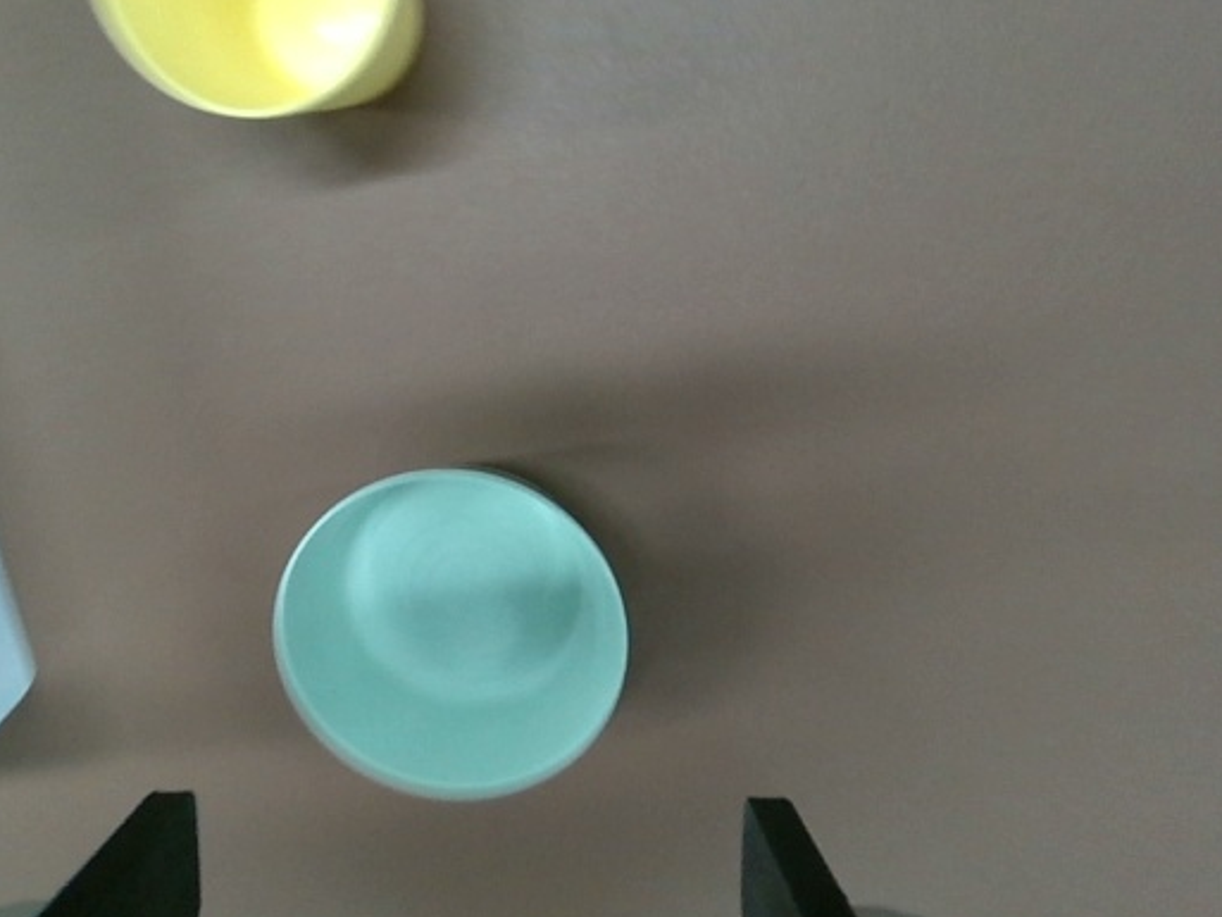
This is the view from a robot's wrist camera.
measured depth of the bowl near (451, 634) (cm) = 36
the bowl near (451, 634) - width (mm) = 124
